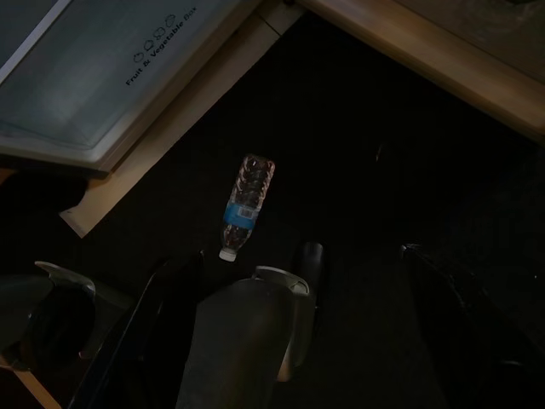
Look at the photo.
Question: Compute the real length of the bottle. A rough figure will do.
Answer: 202mm

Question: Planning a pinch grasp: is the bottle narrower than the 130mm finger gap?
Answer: Yes

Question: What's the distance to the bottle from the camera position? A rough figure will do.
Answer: 620mm

